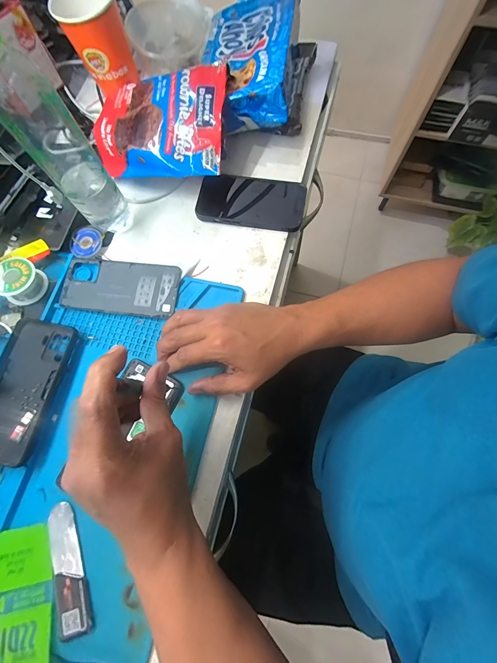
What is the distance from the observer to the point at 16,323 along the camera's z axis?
368mm

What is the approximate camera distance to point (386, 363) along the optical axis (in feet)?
1.627

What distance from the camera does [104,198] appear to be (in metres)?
0.360

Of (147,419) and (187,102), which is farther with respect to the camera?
(187,102)

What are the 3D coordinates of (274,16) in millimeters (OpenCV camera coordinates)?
(36, -442, 407)

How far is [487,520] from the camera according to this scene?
19.2 centimetres

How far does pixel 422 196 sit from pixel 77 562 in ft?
4.579

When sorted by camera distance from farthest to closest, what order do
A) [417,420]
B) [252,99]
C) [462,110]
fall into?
1. [462,110]
2. [252,99]
3. [417,420]

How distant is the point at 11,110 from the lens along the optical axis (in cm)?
42.2

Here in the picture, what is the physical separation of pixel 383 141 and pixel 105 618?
1.730 m

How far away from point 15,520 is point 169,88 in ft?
1.820

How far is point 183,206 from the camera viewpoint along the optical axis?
42.4cm

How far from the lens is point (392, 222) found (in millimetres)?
1263

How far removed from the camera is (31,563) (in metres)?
0.301

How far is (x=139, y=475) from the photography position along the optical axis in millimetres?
203

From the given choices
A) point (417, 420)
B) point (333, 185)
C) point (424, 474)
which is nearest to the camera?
point (424, 474)

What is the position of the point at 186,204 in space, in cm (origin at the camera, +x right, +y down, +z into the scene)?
(-9.0, -18.6, 42.5)

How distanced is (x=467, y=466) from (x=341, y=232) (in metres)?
1.257

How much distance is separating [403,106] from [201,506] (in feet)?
5.108

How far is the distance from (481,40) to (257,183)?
87.3 centimetres

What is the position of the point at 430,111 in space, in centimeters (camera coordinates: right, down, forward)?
(52.7, -63.6, 84.0)

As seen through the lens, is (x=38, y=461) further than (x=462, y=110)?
No

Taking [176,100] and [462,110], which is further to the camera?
[462,110]
